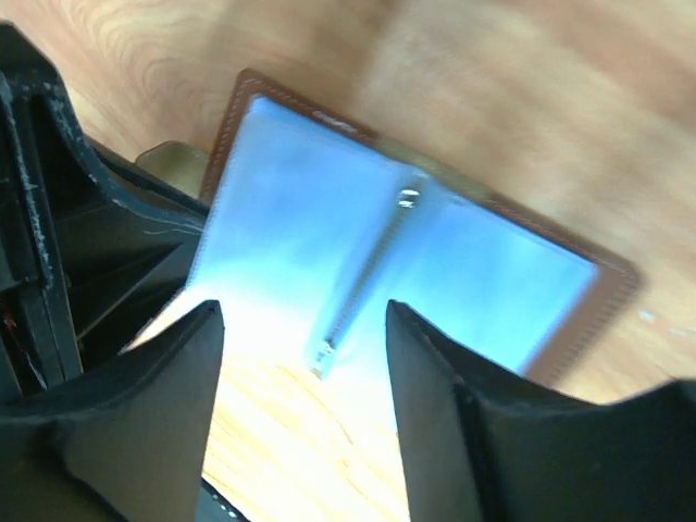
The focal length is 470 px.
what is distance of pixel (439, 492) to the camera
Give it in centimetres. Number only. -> 8.9
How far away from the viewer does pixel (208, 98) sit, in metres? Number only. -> 0.184
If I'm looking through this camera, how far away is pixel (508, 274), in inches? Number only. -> 6.7
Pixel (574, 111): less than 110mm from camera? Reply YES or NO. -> NO
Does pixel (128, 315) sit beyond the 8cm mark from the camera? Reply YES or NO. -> YES
